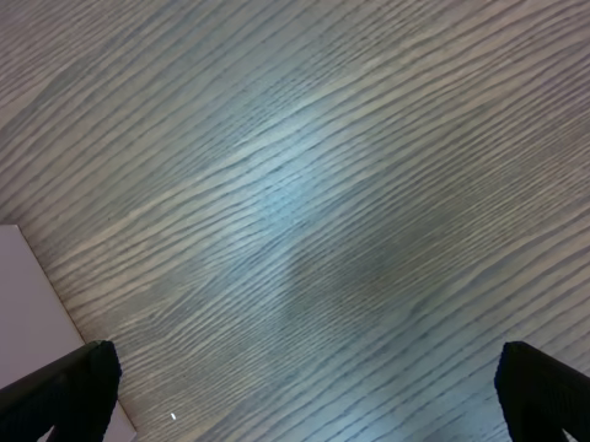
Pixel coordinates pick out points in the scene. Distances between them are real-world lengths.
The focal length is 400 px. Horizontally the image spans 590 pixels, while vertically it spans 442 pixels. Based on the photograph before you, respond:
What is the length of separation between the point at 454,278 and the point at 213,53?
0.787 ft

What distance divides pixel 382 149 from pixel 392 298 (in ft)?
0.35

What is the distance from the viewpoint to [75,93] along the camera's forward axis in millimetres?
303

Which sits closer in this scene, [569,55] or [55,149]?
[569,55]

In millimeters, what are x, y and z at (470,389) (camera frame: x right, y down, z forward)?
(126, 122, 284)

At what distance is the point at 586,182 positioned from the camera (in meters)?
0.27

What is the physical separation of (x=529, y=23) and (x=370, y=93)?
120 mm

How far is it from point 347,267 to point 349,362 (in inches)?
2.77

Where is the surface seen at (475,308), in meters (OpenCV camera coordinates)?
(0.129, 0.063, 0.283)

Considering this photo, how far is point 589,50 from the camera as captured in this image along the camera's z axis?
272mm

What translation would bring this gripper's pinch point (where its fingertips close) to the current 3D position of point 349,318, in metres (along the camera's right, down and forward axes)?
(0.039, 0.037, 0.195)

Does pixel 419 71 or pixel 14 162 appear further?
pixel 14 162

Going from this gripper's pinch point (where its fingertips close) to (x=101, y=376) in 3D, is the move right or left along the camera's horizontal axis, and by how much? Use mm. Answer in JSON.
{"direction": "left", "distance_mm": 45}

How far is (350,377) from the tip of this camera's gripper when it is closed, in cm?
21.6

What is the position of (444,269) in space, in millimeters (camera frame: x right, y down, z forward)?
(107, 35, 284)

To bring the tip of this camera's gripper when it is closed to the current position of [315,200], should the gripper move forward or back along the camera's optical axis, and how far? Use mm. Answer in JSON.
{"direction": "forward", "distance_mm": 195}

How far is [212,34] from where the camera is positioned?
293mm

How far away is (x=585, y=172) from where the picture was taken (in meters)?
0.27

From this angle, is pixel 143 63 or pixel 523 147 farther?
pixel 143 63

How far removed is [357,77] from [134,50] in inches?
6.58

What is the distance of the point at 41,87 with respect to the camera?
1.001 ft

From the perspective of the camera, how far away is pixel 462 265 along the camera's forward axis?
0.28 meters

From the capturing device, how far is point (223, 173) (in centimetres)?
29.5

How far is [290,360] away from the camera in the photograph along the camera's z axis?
29.5cm

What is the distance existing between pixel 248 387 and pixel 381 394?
0.10 m
